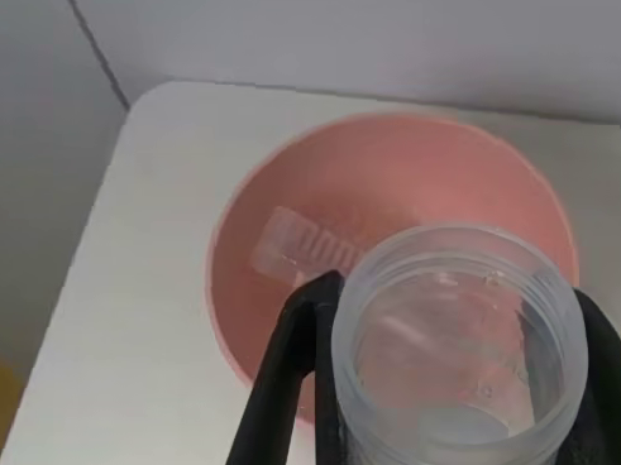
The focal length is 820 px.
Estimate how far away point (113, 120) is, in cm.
51.4
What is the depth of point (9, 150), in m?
0.569
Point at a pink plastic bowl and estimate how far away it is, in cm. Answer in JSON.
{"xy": [380, 175], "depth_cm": 37.8}
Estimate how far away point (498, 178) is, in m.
0.355
